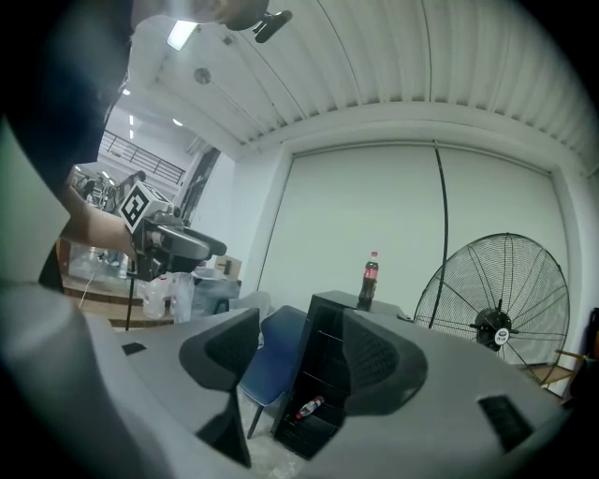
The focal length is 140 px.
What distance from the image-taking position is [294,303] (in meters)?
1.316

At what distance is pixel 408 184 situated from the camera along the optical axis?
1.026m

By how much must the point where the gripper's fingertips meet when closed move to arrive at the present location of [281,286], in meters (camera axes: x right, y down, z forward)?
(-0.200, 0.437, 1.326)

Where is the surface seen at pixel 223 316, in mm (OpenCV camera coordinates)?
(-45, 45, 71)

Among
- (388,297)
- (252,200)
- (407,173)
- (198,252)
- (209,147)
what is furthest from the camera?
(209,147)

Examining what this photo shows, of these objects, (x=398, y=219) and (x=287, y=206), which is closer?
(x=398, y=219)

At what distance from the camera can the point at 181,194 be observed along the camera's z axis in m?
4.720

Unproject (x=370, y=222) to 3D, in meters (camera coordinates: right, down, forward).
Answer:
(0.595, -0.154, 1.142)

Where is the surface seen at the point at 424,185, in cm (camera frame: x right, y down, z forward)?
(106.9, -47.2, 95.1)

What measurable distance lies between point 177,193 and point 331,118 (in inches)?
266.41

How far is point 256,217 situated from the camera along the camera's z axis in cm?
154.6

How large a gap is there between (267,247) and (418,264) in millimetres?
1501

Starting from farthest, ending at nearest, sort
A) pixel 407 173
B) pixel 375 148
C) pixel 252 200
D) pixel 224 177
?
1. pixel 224 177
2. pixel 252 200
3. pixel 375 148
4. pixel 407 173

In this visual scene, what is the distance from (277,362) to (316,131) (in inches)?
88.16

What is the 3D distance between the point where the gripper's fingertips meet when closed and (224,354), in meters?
0.062

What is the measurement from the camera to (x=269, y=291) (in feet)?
4.915

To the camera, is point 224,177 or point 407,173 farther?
point 224,177

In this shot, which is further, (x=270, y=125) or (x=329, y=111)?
(x=270, y=125)

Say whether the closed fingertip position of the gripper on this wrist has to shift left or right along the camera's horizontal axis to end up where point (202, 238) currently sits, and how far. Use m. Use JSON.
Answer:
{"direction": "left", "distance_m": 0.190}

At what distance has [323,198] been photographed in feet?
4.670

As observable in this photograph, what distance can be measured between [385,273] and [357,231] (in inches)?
16.37

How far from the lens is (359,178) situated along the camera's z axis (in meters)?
1.270

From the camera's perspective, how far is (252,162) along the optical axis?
195.8 centimetres

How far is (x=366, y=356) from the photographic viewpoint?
0.061 m

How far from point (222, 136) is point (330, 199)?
2141 millimetres

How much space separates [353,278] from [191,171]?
715.2 cm

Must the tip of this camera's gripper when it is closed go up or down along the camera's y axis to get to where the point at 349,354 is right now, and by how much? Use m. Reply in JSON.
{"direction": "down", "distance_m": 0.024}
